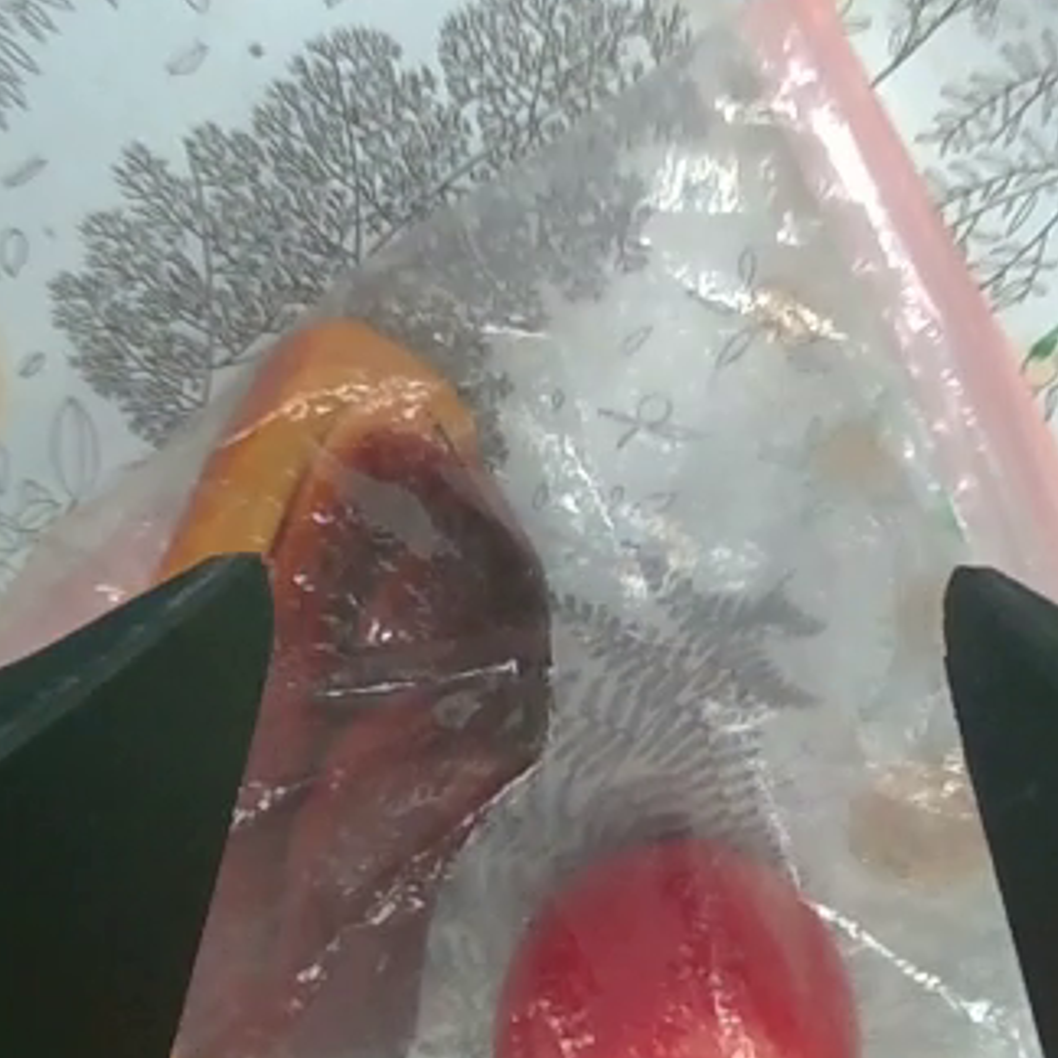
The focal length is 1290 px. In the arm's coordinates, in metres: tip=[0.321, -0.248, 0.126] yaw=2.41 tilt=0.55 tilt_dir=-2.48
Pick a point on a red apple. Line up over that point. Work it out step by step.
Red apple: at (680, 1017)
Where the gripper would land: (551, 342)
Error right in the image ≈ 0.021 m
Error up in the image ≈ -0.116 m
Image right, in the arm's axes = (cos(yaw), sin(yaw)) = (cos(2.41), sin(2.41)) = (-0.744, 0.668)
Image up, in the arm's axes = (-sin(yaw), cos(yaw)) = (-0.668, -0.744)
Move = error right × image right + error up × image up = 0.021 × (-0.744, 0.668) + (-0.116) × (-0.668, -0.744) = (0.062, 0.100) m
Goal = tip + move = (0.321, -0.248) + (0.062, 0.100) = (0.383, -0.148) m
Distance to move = √(0.062² + 0.100²) = 0.118 m
Lined up before the move (within 0.02 m)? 0.118 ≥ 0.02, so no
